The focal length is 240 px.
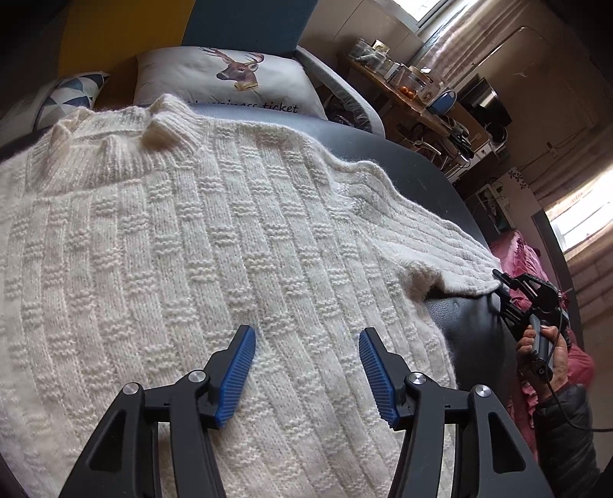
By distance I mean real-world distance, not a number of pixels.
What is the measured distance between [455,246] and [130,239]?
0.37 metres

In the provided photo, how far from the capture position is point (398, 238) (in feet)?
0.73

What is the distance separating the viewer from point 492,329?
28.2cm

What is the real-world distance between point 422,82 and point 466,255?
1.08 metres

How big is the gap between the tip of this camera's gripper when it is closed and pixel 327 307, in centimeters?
2.3

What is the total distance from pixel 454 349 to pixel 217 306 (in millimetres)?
236

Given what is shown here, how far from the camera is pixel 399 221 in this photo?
0.24 m

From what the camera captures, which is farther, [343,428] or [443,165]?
[443,165]

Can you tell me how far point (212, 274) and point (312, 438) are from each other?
0.11 m

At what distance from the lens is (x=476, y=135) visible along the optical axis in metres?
1.31

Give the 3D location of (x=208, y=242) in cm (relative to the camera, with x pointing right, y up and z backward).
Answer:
(-5.6, 1.4, -12.7)

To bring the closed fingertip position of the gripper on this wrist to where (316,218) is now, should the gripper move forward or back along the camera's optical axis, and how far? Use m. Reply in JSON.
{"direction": "forward", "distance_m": 0.046}

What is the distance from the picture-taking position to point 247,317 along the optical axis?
0.12m

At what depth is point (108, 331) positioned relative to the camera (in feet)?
0.26

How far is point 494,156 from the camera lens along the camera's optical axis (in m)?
1.71

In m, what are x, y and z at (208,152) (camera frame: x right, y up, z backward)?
(-0.074, 0.087, -0.152)

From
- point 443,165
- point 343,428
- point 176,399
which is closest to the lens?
point 176,399

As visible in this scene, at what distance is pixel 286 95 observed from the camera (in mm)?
467

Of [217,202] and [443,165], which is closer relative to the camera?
[217,202]

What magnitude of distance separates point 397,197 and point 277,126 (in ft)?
0.52

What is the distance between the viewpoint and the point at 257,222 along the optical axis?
0.15 meters

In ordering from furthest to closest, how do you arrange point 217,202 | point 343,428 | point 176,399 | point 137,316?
1. point 217,202
2. point 343,428
3. point 137,316
4. point 176,399

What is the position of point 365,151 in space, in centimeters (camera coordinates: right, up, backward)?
(8.6, 17.0, -30.6)

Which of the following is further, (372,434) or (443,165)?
(443,165)

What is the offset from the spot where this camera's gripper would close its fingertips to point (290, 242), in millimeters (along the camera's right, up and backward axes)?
(-10, 51, -25)

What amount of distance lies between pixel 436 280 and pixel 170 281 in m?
0.22

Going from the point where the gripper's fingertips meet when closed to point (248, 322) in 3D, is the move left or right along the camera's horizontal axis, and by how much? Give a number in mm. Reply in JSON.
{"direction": "left", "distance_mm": 30}
